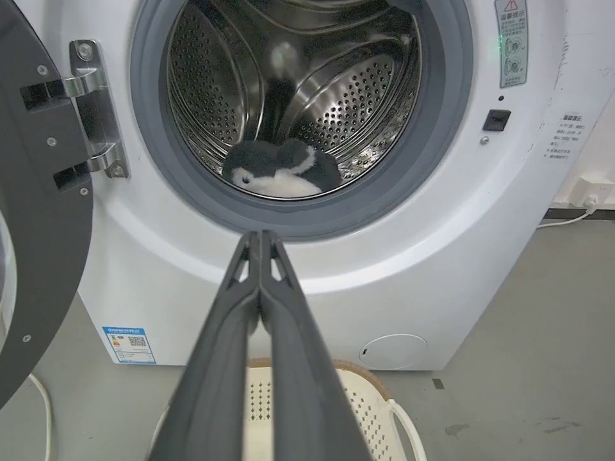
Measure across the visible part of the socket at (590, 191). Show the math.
Actual size ≈ 10.6 cm
Edge pixels: (582, 207), (599, 176)
Size in pixels = √((599 − 582)² + (207 − 176)²) = 35 px
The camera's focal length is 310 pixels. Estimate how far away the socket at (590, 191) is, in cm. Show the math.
Depth = focal length × actual size / size in pixels = 310 × 10.6 / 35 = 93.9 cm
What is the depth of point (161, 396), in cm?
55.6
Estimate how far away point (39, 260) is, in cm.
29.1
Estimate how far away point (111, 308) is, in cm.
47.8
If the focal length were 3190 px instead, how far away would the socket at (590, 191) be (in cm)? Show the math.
Depth = focal length × actual size / size in pixels = 3190 × 10.6 / 35 = 966.1 cm
